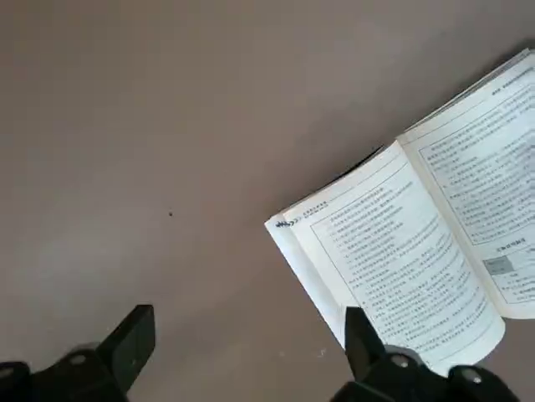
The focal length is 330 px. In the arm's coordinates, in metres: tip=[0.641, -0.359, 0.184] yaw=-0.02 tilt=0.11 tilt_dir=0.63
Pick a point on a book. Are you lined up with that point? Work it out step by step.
Book: at (420, 238)
Going straight down, the gripper lands at: (248, 242)
Offset right in the image ≈ 0.169 m
Offset up in the image ≈ 0.008 m
Image right, in the arm's axes = (cos(yaw), sin(yaw)) = (cos(-0.02), sin(-0.02)) = (1.000, -0.020)
Image up, in the arm's axes = (-sin(yaw), cos(yaw)) = (0.020, 1.000)
Move = offset right × image right + offset up × image up = 0.169 × (1.000, -0.020) + 0.008 × (0.020, 1.000) = (0.169, 0.005) m
Target = tip + move = (0.641, -0.359) + (0.169, 0.005) = (0.810, -0.354) m
Distance to move = √(0.169² + 0.005²) = 0.169 m
Lined up (within 0.02 m)? 0.169 ≥ 0.02, so no
